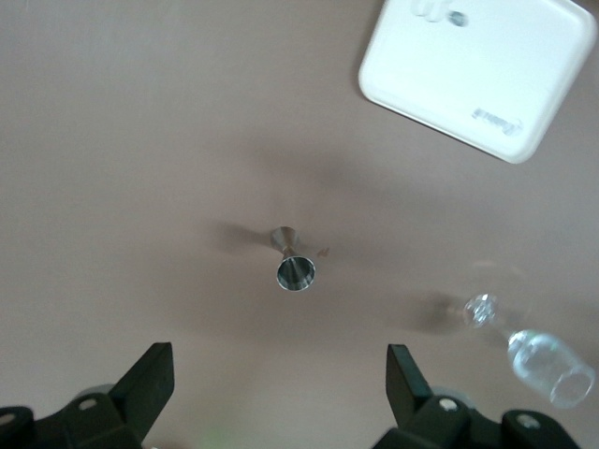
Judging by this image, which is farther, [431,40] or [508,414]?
[431,40]

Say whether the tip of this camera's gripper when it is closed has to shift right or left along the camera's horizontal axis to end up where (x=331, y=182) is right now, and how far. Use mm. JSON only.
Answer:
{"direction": "right", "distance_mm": 53}

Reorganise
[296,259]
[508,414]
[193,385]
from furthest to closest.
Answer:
1. [193,385]
2. [296,259]
3. [508,414]

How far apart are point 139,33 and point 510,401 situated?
93.3cm

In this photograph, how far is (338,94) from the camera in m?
0.489

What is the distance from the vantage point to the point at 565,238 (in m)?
0.642

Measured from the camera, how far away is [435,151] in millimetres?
542

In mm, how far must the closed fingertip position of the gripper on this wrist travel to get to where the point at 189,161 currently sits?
380

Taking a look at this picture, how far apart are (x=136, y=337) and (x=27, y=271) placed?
0.173 meters

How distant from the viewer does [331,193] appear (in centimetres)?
53.4

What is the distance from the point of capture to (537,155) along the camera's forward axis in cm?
57.6

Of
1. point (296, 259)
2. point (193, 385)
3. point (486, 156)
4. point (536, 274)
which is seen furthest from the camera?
point (536, 274)

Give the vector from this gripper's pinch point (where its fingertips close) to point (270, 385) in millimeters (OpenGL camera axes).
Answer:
(-45, -212, -466)

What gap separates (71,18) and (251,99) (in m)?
0.217

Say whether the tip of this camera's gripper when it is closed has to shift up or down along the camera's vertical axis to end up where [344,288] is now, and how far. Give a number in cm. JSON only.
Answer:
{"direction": "down", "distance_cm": 3.6}

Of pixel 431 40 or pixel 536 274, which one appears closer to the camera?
pixel 431 40

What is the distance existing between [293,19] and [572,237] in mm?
600

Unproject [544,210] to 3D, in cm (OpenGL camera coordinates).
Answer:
(41.3, 3.0, -61.4)

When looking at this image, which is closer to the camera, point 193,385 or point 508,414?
point 508,414

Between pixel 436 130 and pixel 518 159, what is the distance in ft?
0.501

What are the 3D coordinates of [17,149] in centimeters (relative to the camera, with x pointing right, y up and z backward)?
(-35.0, 9.7, -44.1)

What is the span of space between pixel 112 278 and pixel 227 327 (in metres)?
0.186

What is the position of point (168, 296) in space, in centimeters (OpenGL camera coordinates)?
(-20.0, -10.3, -54.1)

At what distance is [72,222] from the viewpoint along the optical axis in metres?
0.481

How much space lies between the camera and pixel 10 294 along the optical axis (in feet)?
1.632

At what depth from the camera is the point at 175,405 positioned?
609 mm

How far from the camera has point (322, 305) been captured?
23.43 inches
